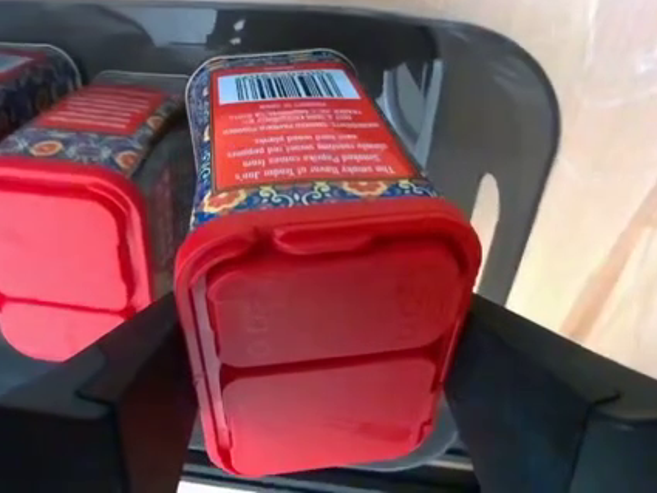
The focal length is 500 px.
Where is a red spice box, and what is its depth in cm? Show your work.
Location: (328, 260)
Edges: (176, 271), (478, 246)
Apparent span = √((478 - 176)² + (271 - 246)²) = 303 px
Actual span ≈ 4.4 cm
Depth = focal length × actual span / apparent span = 500 × 4.4 / 303 = 7.3 cm
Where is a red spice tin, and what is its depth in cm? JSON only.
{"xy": [61, 197], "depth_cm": 10.9}
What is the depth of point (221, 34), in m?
0.16
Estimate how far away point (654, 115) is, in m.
0.17
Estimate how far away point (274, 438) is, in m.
0.09
